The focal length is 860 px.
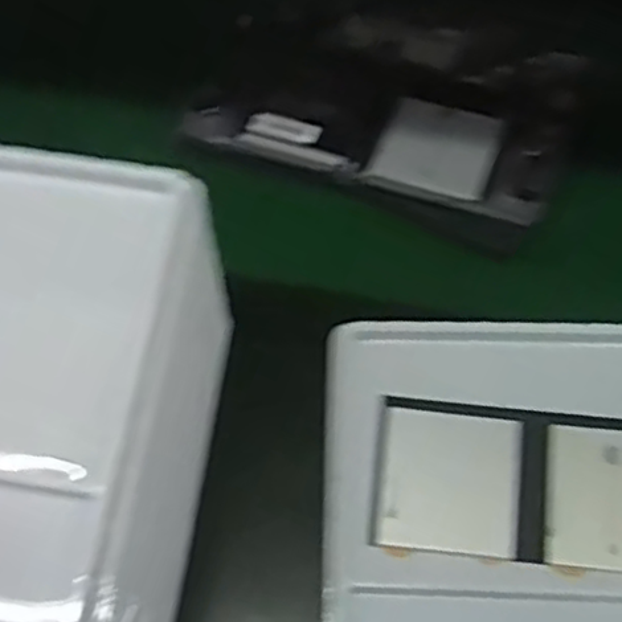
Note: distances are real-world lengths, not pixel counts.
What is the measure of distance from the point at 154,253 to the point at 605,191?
0.77 metres

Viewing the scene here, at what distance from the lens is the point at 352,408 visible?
1.666ft

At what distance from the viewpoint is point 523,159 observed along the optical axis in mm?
603

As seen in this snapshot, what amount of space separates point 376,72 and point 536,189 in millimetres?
139

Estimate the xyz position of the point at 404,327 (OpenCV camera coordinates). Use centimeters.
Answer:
(5.6, 1.3, 53.2)

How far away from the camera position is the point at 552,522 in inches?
18.80

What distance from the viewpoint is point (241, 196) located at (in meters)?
0.62

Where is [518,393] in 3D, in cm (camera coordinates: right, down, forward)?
(12.2, 5.1, 51.6)

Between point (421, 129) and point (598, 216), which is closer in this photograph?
point (421, 129)

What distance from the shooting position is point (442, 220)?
585 mm

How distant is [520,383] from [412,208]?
0.14m

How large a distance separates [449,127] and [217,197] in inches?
6.48

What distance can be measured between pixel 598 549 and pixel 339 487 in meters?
0.15

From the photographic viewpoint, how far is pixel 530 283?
108.5 cm

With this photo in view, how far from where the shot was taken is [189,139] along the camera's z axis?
618mm

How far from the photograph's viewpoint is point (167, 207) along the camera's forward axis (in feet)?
1.35

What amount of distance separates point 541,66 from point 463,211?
12.3cm

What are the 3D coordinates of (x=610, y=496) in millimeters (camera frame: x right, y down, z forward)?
(169, 107, 487)

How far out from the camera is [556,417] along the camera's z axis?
19.98 inches
